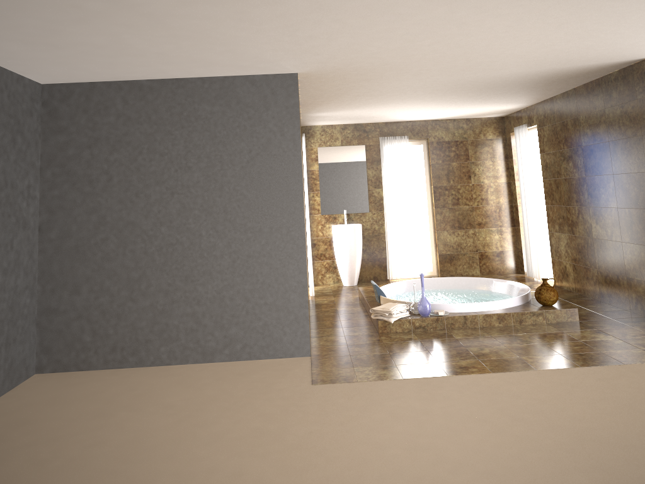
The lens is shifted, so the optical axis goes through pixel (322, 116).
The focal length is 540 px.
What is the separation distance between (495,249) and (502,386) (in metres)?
5.13

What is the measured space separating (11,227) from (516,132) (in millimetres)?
6823

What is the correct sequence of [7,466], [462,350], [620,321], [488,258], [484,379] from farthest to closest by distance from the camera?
[488,258] → [620,321] → [462,350] → [484,379] → [7,466]

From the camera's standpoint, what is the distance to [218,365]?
4.58 m

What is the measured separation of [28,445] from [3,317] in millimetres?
1260

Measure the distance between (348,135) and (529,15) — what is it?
531 centimetres

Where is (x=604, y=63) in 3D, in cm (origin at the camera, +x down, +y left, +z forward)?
(-52, -276, 533)

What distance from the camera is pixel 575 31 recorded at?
4145 millimetres

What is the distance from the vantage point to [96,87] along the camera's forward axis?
16.3ft

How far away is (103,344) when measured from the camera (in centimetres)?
465

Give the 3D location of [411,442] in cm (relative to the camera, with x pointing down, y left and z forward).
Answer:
(179, -49, 299)

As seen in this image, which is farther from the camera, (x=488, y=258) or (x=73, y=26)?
(x=488, y=258)

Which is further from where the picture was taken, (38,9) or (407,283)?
(407,283)

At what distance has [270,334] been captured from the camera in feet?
15.4

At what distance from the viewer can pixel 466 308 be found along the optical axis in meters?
5.51

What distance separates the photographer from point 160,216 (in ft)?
15.8

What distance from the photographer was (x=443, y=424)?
3.19m

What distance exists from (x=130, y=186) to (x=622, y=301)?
519 cm

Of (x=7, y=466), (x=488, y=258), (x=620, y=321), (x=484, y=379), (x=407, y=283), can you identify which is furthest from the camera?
(x=488, y=258)

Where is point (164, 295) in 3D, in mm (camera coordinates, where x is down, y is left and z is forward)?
(1548, 1369, 4724)

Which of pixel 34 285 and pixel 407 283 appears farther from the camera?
pixel 407 283

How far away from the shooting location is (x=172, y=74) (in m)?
4.84

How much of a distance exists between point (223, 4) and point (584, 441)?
3.11 meters
